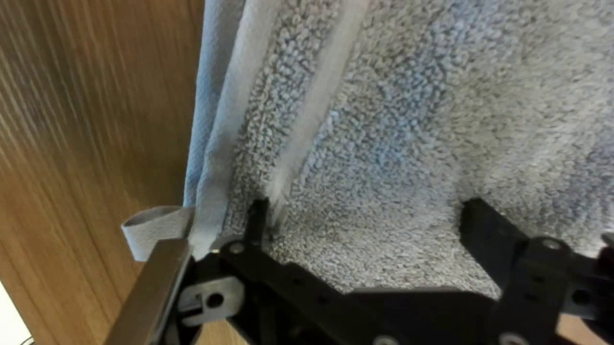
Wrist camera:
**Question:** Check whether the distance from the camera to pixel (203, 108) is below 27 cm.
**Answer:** yes

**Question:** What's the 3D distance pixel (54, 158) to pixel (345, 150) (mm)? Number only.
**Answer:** 125

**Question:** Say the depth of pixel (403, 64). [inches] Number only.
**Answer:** 5.1

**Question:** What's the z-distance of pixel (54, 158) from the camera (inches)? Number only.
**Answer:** 6.0

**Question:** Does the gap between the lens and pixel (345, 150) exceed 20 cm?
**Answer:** no

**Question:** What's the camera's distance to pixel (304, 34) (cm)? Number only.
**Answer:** 12.3

